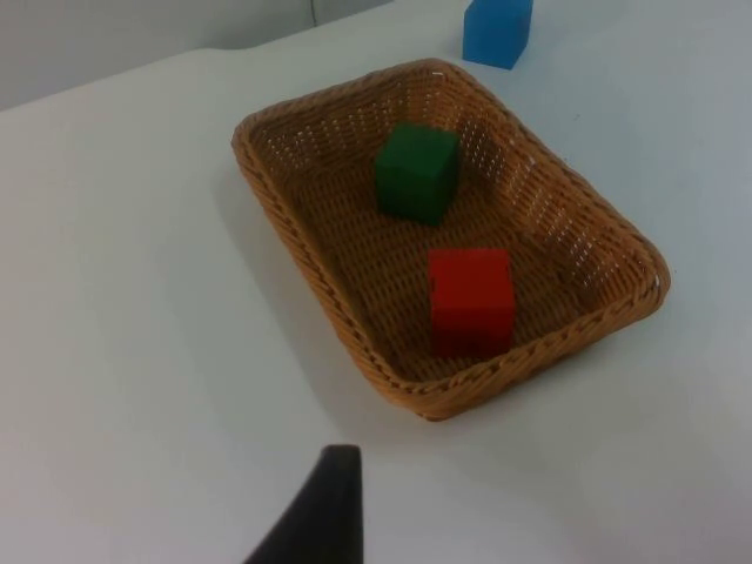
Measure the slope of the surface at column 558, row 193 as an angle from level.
Around 71°
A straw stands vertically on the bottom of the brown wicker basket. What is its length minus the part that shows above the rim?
Around 2.2 inches
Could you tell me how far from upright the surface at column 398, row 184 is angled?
Around 0°
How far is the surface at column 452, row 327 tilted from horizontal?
Around 89°
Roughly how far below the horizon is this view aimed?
Around 49°
